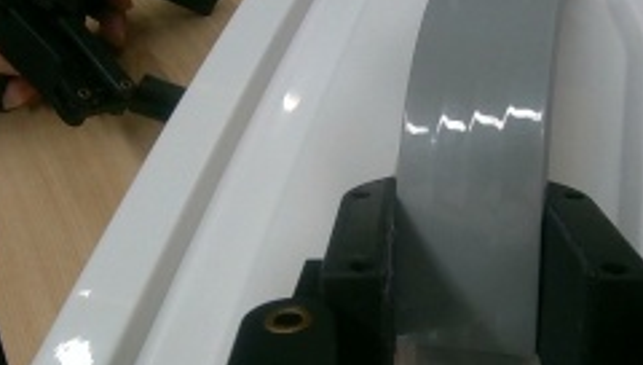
the surface at x=70, y=157 depth estimate (centimetres): 34.7
3D distance between the surface at x=41, y=17 and the surface at x=20, y=224 (centimetres): 10.8
nearest pick (the surface at x=30, y=170, the surface at x=87, y=92): surface at x=87, y=92
deeper of the surface at x=41, y=17 and the surface at x=617, y=191: surface at x=41, y=17
the surface at x=622, y=191 distance to camera (centimetres): 11.5
the surface at x=20, y=224 distance to camera (centimetres): 32.9
estimated 3D distance, the surface at x=30, y=170 to the surface at x=70, y=157 (centimetres): 2.3
